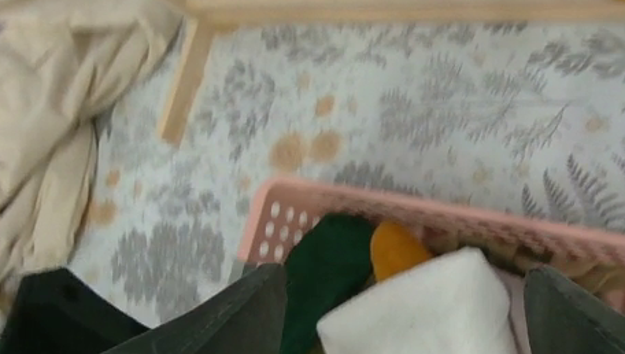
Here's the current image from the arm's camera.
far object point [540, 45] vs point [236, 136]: Point [236, 136].
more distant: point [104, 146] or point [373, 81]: Point [104, 146].
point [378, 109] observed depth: 499 mm.
